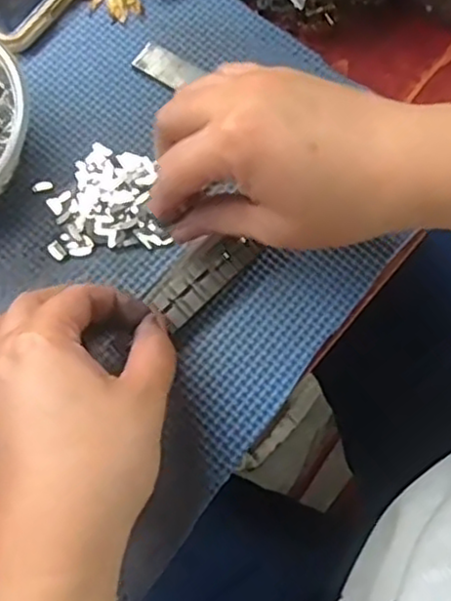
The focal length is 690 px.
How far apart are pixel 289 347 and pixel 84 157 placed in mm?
147

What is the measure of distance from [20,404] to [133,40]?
22.7cm

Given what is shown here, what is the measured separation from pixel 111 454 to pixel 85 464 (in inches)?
0.46

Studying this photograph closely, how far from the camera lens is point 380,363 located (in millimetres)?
490

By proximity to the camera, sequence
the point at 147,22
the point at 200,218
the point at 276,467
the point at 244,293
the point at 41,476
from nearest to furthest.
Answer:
the point at 41,476, the point at 200,218, the point at 244,293, the point at 147,22, the point at 276,467

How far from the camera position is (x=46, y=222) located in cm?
35.8

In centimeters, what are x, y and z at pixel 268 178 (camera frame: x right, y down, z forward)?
(1.7, -4.7, 26.4)

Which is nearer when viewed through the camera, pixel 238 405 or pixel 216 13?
pixel 238 405

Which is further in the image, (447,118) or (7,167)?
(7,167)

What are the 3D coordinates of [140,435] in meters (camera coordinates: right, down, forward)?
(-0.033, 0.051, 0.270)

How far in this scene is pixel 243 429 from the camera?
1.096 feet

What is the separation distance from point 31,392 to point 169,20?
0.782 ft

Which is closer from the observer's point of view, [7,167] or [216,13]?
[7,167]

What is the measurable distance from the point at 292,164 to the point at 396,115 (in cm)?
4.9

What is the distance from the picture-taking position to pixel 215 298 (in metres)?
0.345

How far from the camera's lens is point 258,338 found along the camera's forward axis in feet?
1.135

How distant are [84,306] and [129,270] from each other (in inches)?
2.36

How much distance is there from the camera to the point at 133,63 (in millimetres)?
375

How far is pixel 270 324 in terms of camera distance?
34.7 centimetres

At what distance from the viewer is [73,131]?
0.373 m

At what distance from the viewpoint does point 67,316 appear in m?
0.281

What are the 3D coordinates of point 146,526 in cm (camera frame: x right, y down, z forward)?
(-3.5, 10.1, 31.9)

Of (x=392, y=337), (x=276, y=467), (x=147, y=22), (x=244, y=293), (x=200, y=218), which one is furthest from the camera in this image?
(x=276, y=467)
